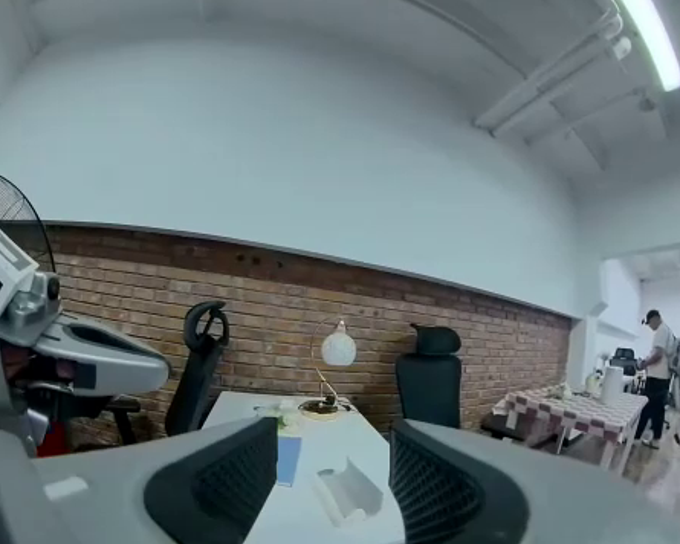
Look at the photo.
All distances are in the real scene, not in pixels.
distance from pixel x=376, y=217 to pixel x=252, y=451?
114.0 cm.
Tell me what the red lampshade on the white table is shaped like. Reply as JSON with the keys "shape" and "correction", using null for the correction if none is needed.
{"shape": "round globe", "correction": "The lampshade is white, not red."}
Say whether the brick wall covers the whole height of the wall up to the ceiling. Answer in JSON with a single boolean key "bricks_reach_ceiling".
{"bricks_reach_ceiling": false}
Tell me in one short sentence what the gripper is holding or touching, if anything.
The gripper isn't holding anything; its jaws are open and empty.
